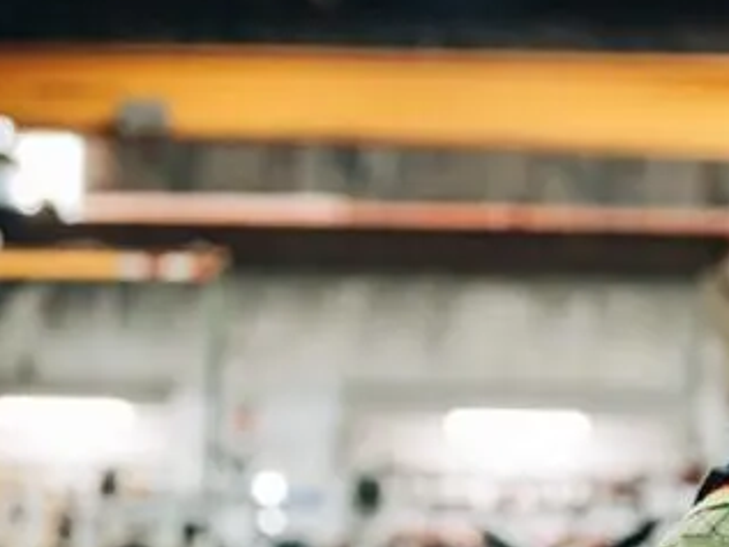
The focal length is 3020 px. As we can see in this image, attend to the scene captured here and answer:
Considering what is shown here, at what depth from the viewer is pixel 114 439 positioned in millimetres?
19945

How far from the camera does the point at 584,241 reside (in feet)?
63.1

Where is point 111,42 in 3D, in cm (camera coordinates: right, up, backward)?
(-155, 143, -1918)

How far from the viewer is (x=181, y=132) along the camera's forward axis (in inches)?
605

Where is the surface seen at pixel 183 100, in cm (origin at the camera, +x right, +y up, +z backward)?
(-90, 87, -1542)

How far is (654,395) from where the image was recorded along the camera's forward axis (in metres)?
19.6

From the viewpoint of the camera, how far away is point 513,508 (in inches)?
717

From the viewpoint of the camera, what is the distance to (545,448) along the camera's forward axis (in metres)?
19.7

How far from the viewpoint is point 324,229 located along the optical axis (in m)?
19.1

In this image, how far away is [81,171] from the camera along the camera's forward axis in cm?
1747

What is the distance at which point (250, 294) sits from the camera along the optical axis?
19774 millimetres

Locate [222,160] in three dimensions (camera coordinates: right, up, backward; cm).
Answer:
(-86, 70, -1895)

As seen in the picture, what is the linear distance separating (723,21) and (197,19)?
3348 mm

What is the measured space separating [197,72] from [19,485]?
5048 millimetres
